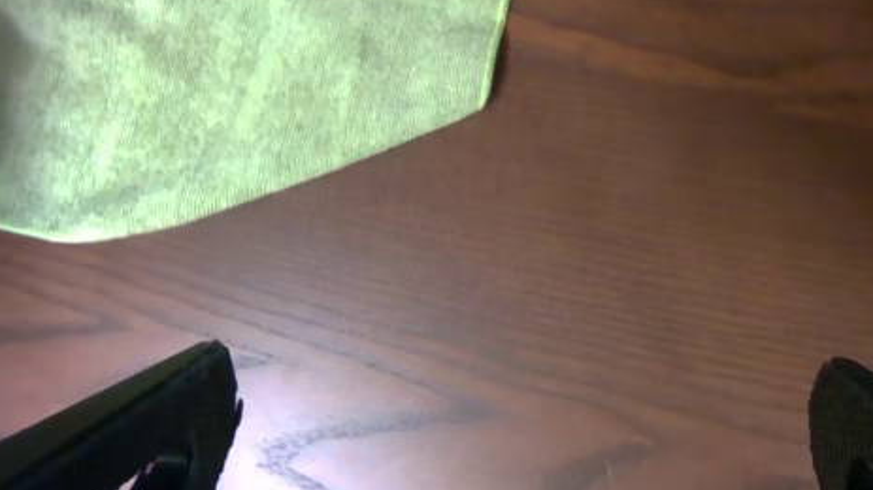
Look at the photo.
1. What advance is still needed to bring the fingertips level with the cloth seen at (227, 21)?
Roughly 26.2 cm ahead of the tips.
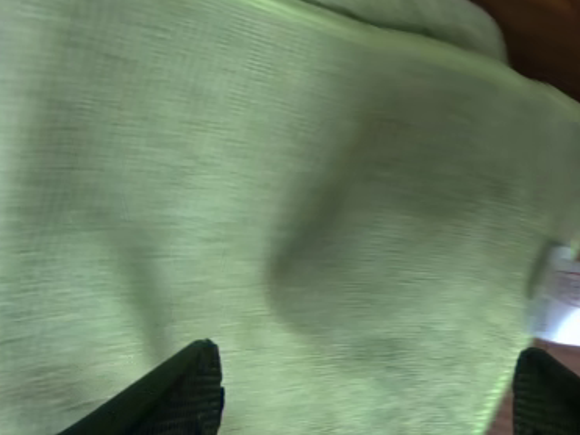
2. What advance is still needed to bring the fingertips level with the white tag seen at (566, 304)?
Roughly 5.6 cm ahead of the tips.
